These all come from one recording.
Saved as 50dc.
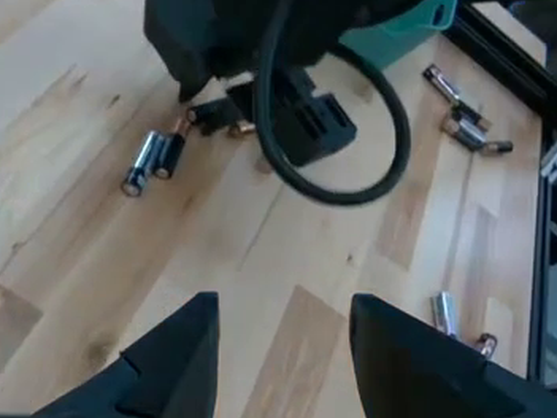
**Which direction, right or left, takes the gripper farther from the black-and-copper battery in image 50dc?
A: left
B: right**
B: right

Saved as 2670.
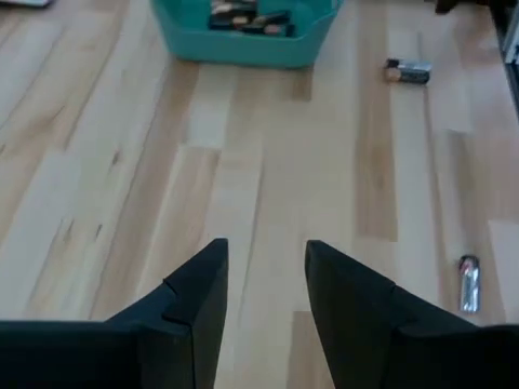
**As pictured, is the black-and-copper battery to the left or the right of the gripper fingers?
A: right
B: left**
A: right

